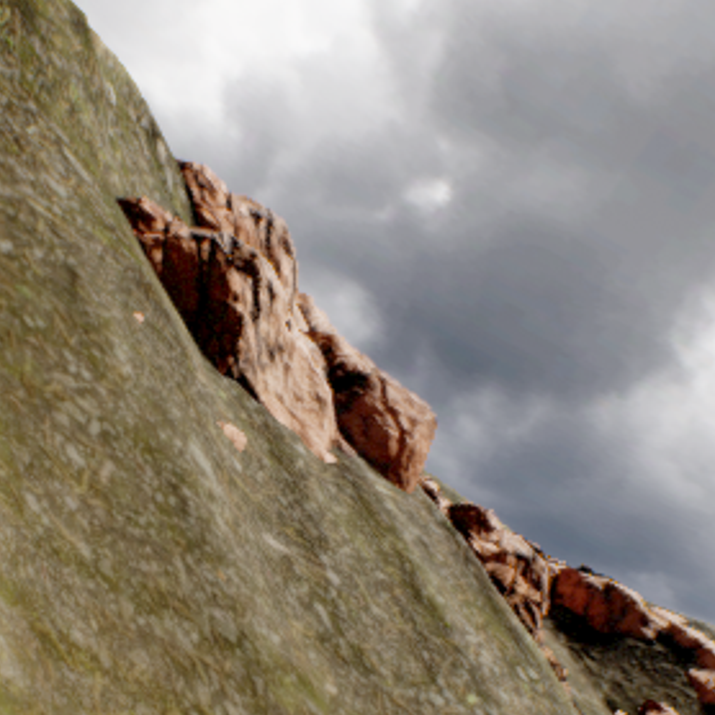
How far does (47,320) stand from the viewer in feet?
95.4

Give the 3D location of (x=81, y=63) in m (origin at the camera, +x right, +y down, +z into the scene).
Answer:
(-17.50, -17.70, 54.07)

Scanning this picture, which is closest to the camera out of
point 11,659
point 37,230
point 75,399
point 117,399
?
point 11,659

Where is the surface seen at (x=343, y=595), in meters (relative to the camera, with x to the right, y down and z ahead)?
(-0.62, 10.42, 34.83)

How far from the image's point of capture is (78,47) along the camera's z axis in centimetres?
5472

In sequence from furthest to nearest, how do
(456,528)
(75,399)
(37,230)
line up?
(456,528)
(37,230)
(75,399)

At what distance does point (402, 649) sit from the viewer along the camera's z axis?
114 feet

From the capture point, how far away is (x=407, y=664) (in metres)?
34.2

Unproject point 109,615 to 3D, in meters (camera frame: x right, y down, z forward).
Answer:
(-6.67, 6.93, 20.61)

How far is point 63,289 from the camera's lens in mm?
31844

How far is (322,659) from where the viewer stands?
96.5 feet

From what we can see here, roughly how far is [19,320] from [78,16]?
3652cm

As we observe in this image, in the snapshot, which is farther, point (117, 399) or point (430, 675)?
point (430, 675)

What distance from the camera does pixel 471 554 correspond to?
53.0 m

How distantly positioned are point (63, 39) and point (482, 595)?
138 feet

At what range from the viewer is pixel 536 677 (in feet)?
148

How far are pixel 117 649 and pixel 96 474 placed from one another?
6663 mm

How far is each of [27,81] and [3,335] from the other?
2476 cm

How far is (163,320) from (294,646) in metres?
17.7

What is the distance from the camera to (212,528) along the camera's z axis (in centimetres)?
2806

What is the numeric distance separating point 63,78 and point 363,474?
28944mm

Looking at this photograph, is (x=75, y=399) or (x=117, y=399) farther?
(x=117, y=399)
